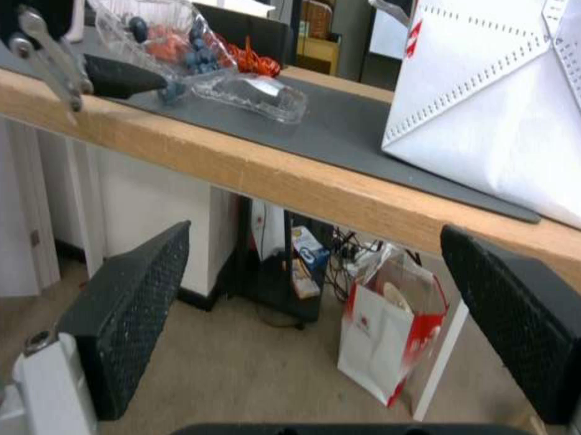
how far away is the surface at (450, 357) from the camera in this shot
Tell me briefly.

About 127.0 cm.

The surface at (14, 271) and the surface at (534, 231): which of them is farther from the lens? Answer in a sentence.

The surface at (14, 271), it's more distant.

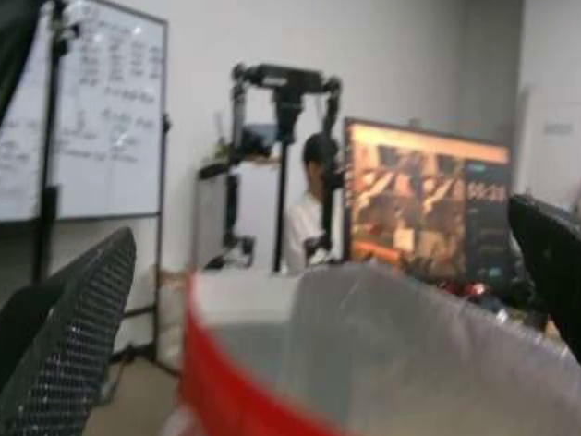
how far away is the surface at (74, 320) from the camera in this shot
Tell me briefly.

About 8.3 cm.

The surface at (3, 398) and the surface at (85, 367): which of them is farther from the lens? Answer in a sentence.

The surface at (85, 367), it's more distant.

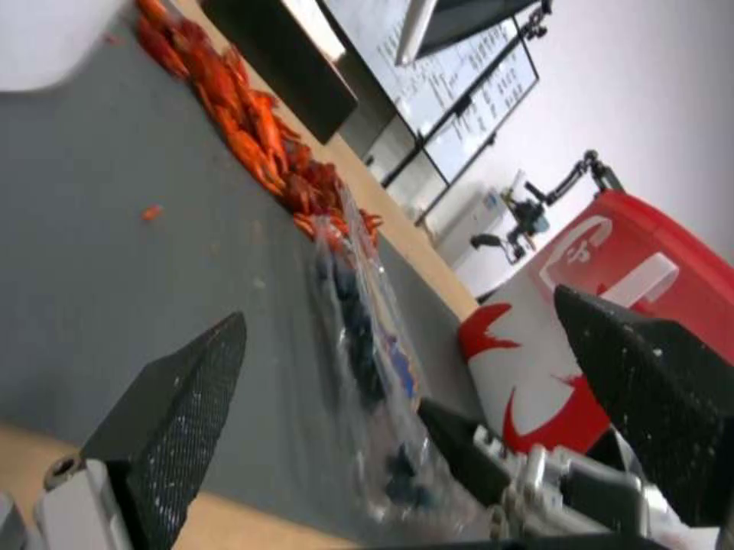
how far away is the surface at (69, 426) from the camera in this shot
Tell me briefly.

About 12.9 cm.

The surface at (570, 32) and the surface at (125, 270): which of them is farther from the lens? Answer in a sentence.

The surface at (570, 32), it's more distant.

